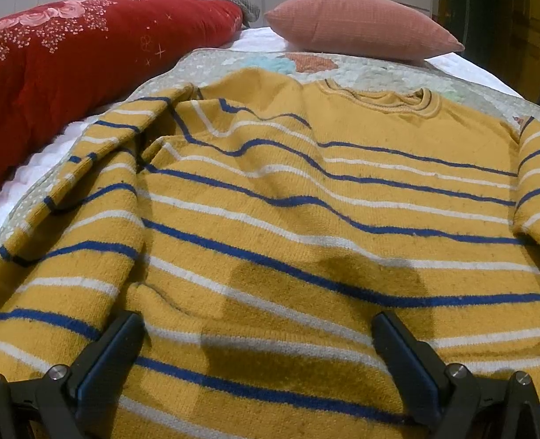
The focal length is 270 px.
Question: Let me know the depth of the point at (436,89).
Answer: 331 millimeters, roughly.

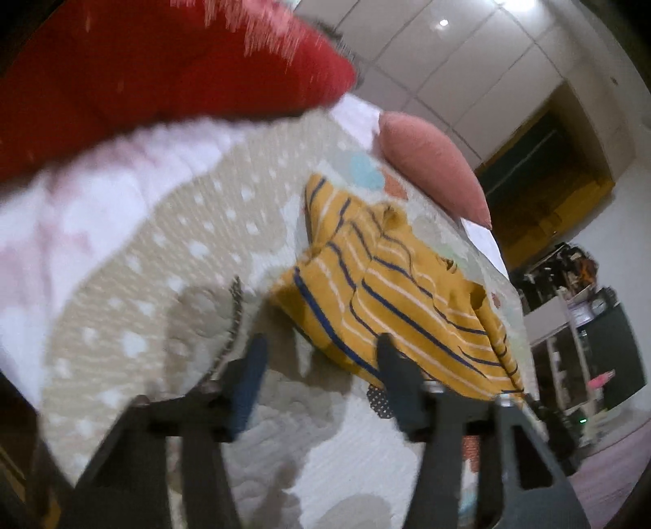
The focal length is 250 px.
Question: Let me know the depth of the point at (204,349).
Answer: 151 millimeters, roughly.

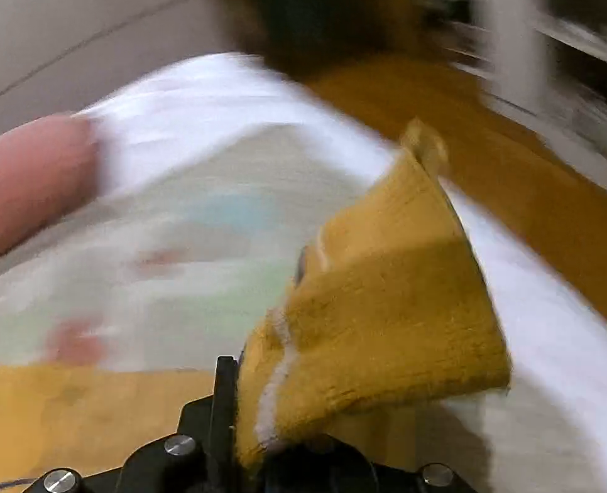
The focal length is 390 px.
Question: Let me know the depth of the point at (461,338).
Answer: 70 millimeters, roughly.

